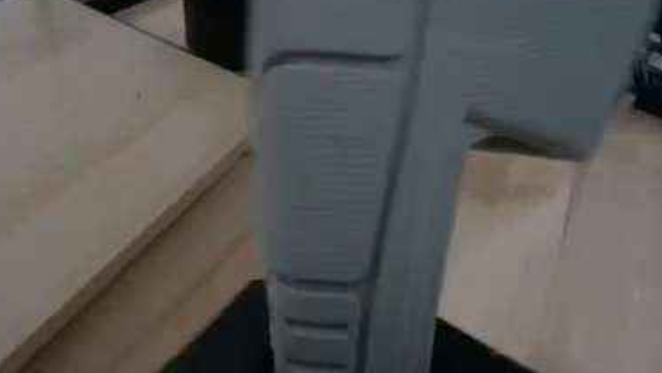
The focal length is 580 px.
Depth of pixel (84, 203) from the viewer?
25.3 cm
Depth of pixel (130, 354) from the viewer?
24.6 cm
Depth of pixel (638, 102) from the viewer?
61.2 cm
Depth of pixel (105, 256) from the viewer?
23.4 cm
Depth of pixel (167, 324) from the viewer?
26.4 cm
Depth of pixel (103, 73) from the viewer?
33.3 cm
